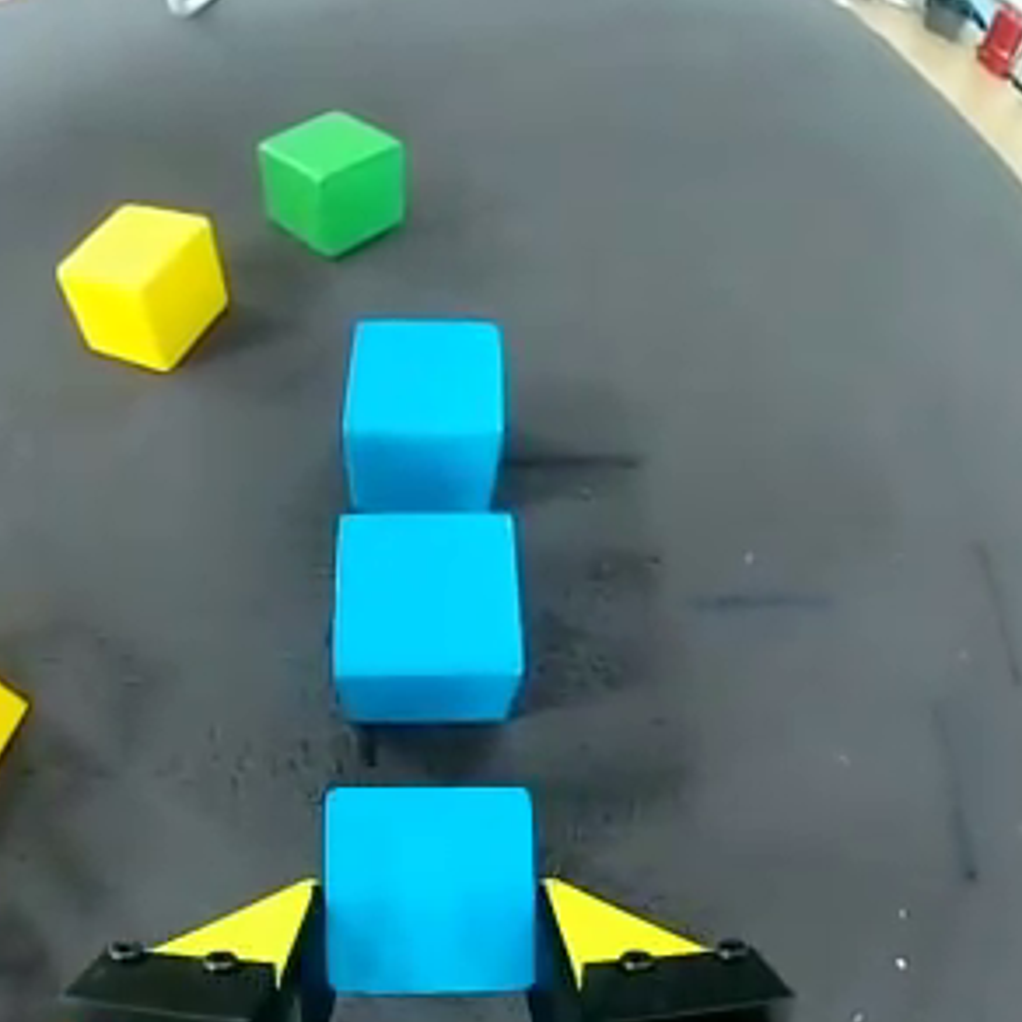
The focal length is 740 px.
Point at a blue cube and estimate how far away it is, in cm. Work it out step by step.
Location: (428, 866)
Edges: (323, 890), (533, 890)
Size in pixels = 533 - 323 = 210 px
True size ≈ 3.0 cm
Distance from the camera = focal length × true size / size in pixels = 740 × 3.0 / 210 = 10.6 cm
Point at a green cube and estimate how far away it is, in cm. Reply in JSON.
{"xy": [337, 173], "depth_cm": 16.7}
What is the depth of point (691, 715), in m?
0.143
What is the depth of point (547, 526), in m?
0.158
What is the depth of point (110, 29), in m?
0.279
